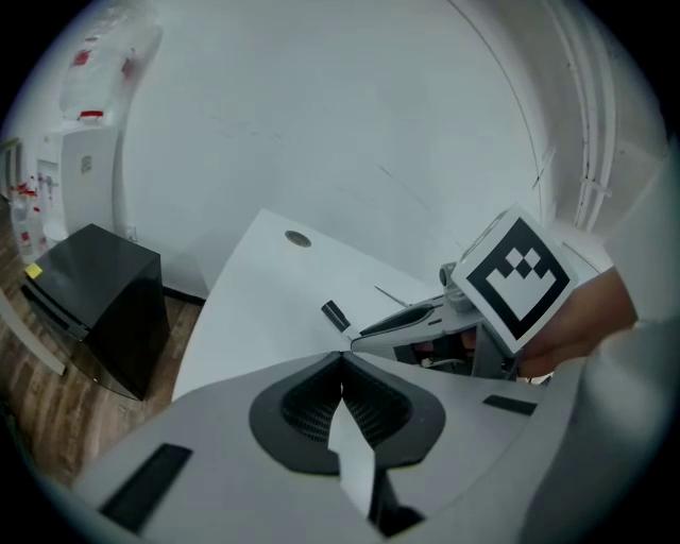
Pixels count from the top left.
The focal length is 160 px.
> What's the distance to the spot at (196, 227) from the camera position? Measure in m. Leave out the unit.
0.530
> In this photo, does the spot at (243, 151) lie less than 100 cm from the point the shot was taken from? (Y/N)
Y
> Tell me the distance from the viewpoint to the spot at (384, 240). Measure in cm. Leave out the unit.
79.9
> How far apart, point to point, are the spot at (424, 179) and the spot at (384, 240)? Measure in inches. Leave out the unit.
14.3
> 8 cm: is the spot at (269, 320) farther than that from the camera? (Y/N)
Y
